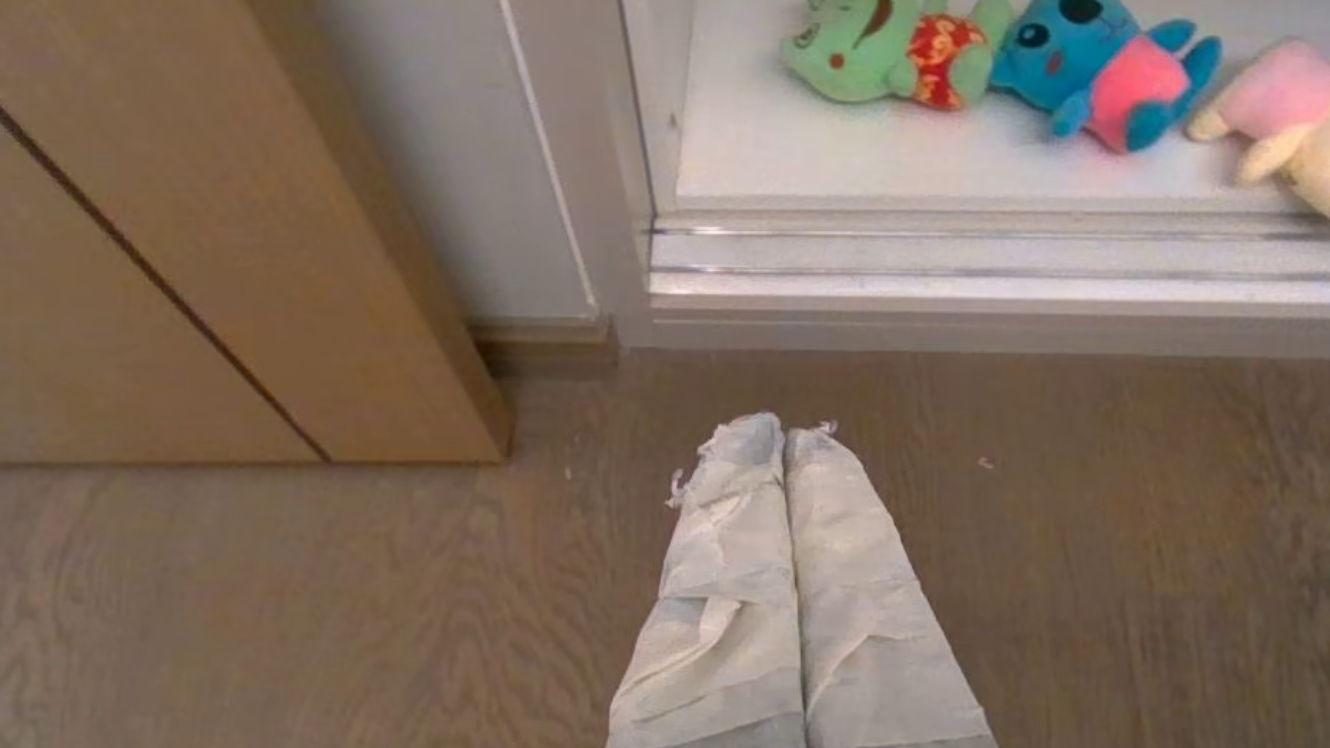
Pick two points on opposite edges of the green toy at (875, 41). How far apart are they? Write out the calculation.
True size ≈ 17.2 cm
Edge pixels: (798, 34), (994, 54)
Apparent size = √((994 − 798)² + (54 − 34)²) = 197 px
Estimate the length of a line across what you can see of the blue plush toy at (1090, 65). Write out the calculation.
True size ≈ 16.6 cm
Edge pixels: (1008, 31), (1190, 107)
Apparent size = √((1190 − 1008)² + (107 − 31)²) = 197 px
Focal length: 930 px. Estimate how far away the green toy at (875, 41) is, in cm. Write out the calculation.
Depth = focal length × true size ÷ apparent size = 930 × 17.2 ÷ 197 = 81.2 cm
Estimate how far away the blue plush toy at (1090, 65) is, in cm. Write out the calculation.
Depth = focal length × true size ÷ apparent size = 930 × 16.6 ÷ 197 = 78.4 cm
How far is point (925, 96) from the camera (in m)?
0.825
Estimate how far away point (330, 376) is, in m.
0.683
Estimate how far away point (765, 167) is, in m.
0.846
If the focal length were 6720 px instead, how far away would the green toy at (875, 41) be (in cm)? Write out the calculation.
Depth = focal length × true size ÷ apparent size = 6720 × 17.2 ÷ 197 = 586.7 cm
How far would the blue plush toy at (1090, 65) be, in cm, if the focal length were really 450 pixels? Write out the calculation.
Depth = focal length × true size ÷ apparent size = 450 × 16.6 ÷ 197 = 37.9 cm
